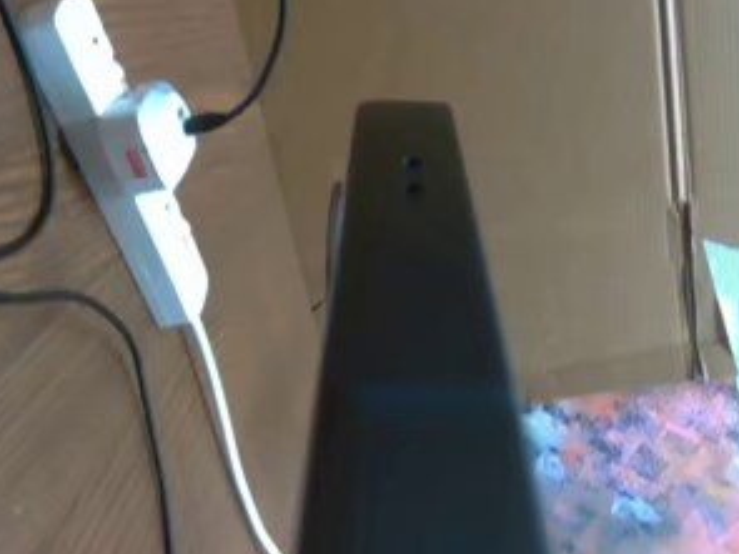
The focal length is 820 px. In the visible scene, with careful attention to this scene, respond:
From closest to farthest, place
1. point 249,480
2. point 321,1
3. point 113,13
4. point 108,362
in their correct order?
point 108,362 → point 113,13 → point 249,480 → point 321,1

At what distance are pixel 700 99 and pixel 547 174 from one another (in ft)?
0.575

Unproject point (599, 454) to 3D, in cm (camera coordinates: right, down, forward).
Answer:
(29.5, 22.8, 102.0)

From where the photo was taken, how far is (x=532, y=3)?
2.808 ft

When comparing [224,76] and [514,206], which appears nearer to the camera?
[224,76]

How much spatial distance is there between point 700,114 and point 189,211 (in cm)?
56.0

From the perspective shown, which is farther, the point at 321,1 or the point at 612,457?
the point at 612,457

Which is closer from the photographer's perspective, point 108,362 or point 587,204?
point 108,362

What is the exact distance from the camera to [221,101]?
770 mm

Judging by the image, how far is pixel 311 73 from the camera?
0.898 meters

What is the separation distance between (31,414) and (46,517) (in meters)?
0.049

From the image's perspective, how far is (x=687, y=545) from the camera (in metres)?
1.053

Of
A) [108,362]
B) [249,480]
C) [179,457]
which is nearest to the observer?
[108,362]

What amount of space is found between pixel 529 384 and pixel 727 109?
381 mm

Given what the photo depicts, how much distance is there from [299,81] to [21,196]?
20.79 inches

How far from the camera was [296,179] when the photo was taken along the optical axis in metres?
0.935

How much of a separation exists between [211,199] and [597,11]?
1.474 ft

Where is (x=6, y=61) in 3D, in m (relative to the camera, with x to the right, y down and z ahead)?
(-0.183, -0.108, 0.422)

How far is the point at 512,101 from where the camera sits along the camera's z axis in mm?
888

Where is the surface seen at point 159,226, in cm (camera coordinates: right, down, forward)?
(-13.0, -3.0, 51.1)

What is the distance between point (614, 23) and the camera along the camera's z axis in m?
0.853

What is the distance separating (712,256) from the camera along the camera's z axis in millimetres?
921

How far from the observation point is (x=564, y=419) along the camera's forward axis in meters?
1.008
